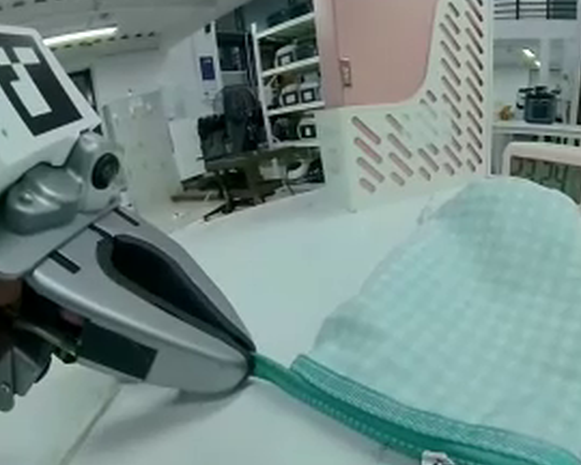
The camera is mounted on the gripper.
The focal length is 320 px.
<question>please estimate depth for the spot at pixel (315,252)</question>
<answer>323 mm</answer>
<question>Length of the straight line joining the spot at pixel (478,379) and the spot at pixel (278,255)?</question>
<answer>251 mm</answer>
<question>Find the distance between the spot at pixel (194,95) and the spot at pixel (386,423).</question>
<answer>6515 mm</answer>
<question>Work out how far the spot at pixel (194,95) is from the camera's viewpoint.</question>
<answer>5929 mm</answer>
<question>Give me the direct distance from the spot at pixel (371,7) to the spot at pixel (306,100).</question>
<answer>3423 mm</answer>
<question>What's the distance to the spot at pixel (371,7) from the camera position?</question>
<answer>359 mm</answer>
